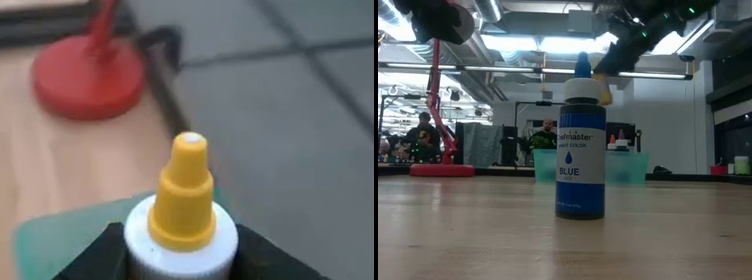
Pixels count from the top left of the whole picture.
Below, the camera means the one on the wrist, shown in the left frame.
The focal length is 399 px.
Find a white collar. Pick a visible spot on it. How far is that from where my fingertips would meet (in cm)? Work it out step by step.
Where the fingertips would meet: at (168, 250), depth ≈ 10.9 cm
White collar: at (181, 279), depth ≈ 8.5 cm
Ahead = object depth − fingertip depth = 8.5 − 10.9 = -2.4 cm
Right of the fingertips ≈ 0.1 cm
Down from the fingertips ≈ 0.2 cm
Total distance = √(ahead² + right² + down²) = √((-2.4)² + 0.1² + 0.2²) = 2.4 cm
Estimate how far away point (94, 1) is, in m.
0.620
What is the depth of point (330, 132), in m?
1.724
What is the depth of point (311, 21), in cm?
228.2
